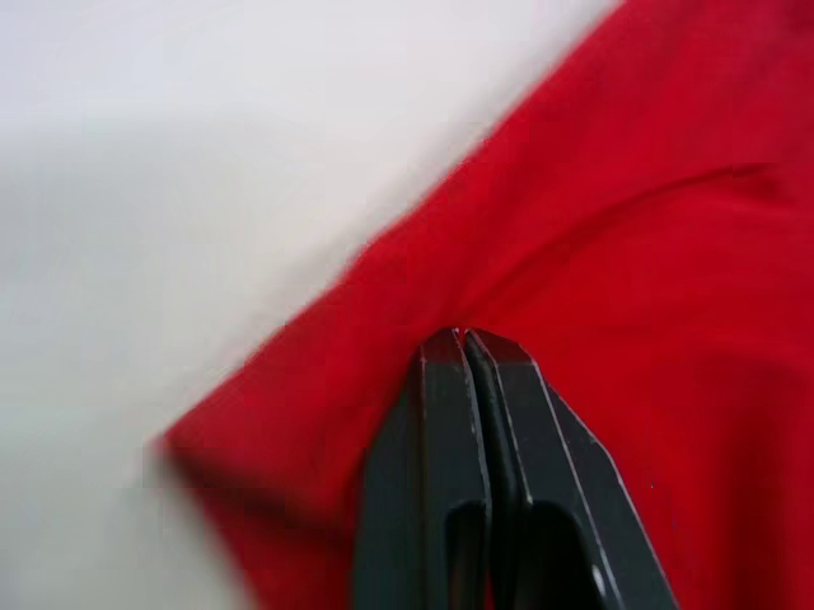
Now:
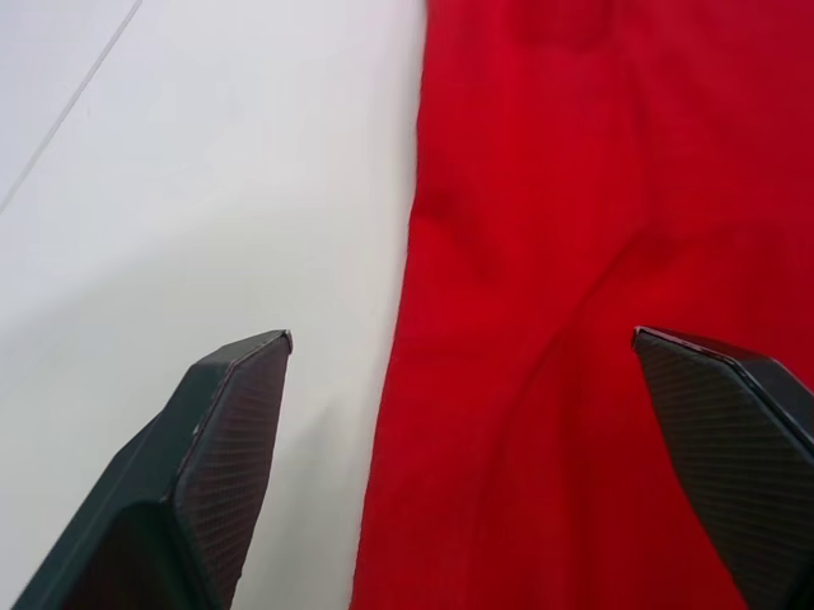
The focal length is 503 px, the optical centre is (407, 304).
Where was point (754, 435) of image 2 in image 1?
on the gripper
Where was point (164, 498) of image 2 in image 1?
on the gripper
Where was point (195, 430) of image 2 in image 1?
on the gripper
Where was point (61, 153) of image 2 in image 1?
out of view
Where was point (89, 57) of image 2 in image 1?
out of view
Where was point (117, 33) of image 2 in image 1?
out of view
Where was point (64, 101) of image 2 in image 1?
out of view
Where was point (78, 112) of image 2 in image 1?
out of view
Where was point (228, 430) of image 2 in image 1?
on the gripper
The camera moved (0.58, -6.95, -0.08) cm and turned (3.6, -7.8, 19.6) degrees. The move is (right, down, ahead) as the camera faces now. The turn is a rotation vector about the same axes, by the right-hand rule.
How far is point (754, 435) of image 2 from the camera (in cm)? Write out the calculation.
Match in image 1: it moves with the camera, so can't triangulate
Depth ≈ 6.5 cm
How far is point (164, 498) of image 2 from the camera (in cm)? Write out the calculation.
Match in image 1: it moves with the camera, so can't triangulate
Depth ≈ 5.4 cm
